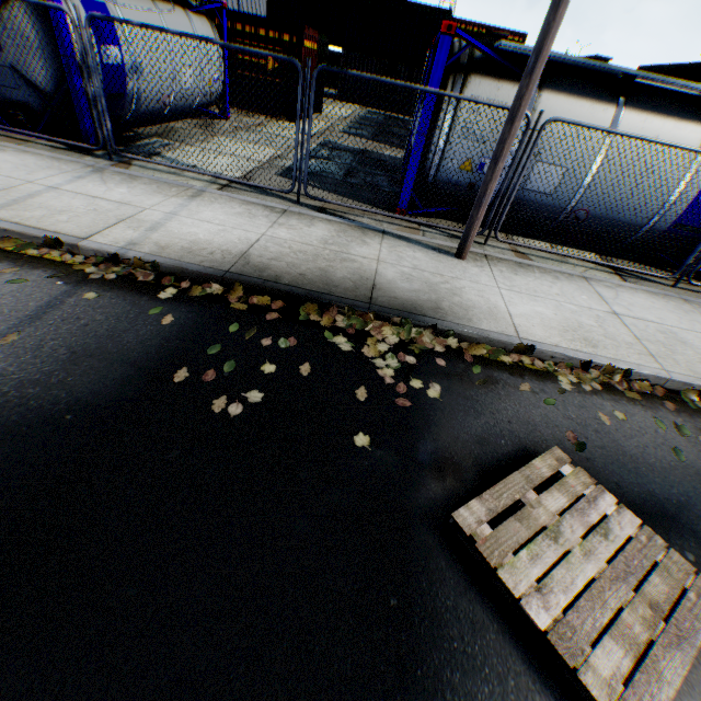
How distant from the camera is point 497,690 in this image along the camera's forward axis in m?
1.90

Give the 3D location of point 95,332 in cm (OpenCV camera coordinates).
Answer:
(-252, -18, 347)

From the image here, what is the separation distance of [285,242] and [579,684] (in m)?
5.41

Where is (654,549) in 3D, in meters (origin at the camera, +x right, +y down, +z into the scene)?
(2.19, 1.43, 2.52)

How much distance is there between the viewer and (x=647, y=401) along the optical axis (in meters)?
4.18

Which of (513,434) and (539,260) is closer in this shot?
(513,434)

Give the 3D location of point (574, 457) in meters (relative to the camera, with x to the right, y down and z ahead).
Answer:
(2.10, 1.00, 3.29)

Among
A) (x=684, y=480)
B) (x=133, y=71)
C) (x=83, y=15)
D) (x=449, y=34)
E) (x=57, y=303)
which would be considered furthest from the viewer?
(x=133, y=71)

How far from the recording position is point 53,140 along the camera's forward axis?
6805 mm

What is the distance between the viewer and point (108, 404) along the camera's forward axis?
2859 mm

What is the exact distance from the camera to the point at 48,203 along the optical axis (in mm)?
5023

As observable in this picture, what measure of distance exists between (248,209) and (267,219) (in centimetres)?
50

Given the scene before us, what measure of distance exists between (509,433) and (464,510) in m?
1.20

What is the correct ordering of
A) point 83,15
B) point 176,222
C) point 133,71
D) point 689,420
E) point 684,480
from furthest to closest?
point 133,71 > point 83,15 > point 176,222 > point 689,420 > point 684,480

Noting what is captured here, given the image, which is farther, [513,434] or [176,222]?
[176,222]

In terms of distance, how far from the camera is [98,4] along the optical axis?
6.76 meters

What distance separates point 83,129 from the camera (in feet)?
22.8

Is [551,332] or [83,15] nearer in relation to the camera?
[551,332]

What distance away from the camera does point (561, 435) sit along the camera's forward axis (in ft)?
11.4

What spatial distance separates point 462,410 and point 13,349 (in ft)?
13.8

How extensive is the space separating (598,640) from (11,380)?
4.54 meters

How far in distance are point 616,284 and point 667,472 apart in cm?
436

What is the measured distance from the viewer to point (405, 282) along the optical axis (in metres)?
5.05
